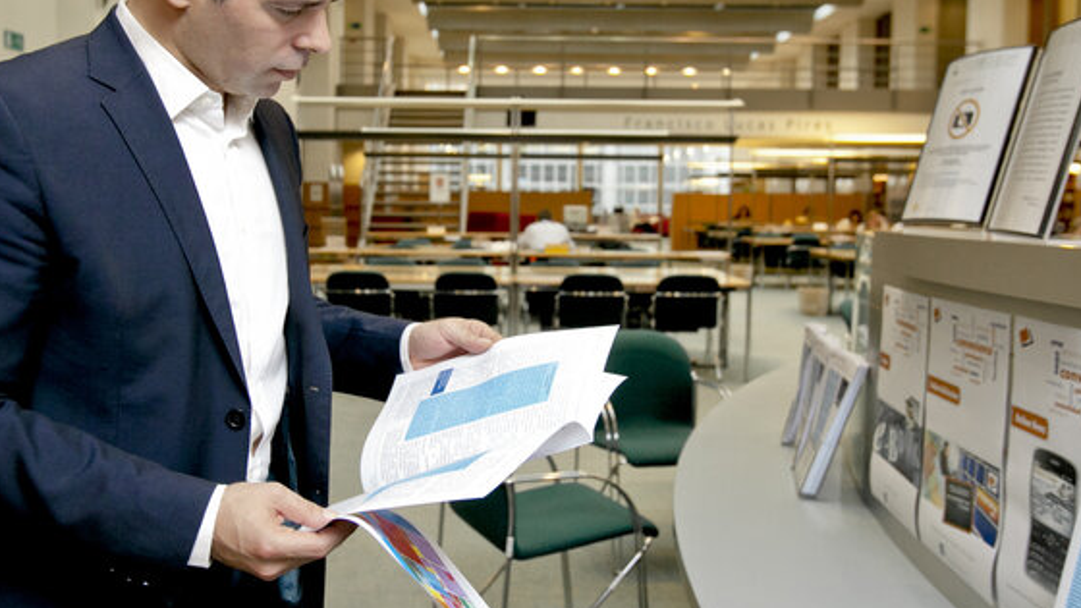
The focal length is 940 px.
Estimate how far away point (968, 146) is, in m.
1.77
